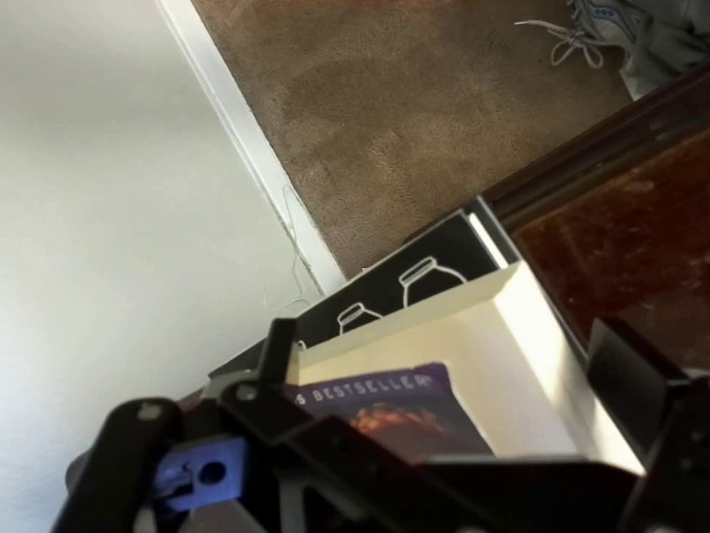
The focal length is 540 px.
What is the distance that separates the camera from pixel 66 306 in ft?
2.37

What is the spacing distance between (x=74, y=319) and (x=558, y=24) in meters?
0.85

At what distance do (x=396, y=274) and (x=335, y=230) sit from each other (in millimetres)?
992

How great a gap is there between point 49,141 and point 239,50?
0.51 meters

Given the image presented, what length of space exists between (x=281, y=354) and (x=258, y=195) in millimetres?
1045

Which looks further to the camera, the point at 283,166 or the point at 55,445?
the point at 283,166

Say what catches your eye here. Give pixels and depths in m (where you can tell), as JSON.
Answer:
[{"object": "wall", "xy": [53, 186], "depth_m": 0.777}, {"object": "shorter purple-edged cover", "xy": [400, 414]}, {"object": "shoe", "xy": [607, 33], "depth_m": 0.793}]

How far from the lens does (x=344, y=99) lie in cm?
108.8

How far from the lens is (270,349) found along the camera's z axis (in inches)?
5.34

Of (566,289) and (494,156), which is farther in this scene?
(494,156)

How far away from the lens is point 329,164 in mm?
1145

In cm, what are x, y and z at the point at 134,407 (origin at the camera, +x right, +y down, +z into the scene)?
(-4.3, 2.8, 10.5)

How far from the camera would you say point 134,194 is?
0.89 metres

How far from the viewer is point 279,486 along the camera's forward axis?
98mm

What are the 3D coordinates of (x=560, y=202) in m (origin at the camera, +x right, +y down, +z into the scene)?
(0.070, -0.022, 0.188)

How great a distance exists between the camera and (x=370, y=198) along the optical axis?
3.670 feet

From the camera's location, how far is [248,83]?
1.18 m

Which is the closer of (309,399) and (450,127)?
(309,399)
